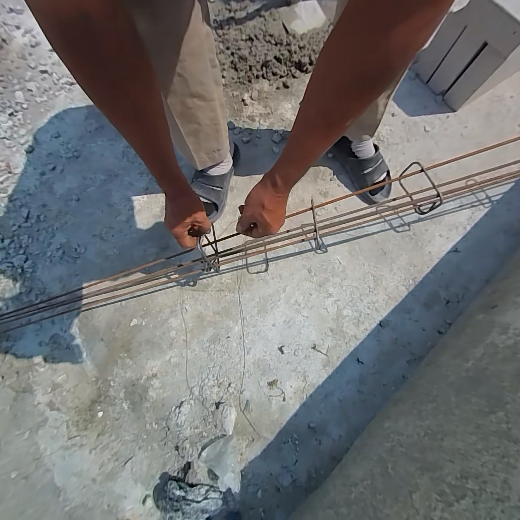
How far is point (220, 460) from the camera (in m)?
0.576
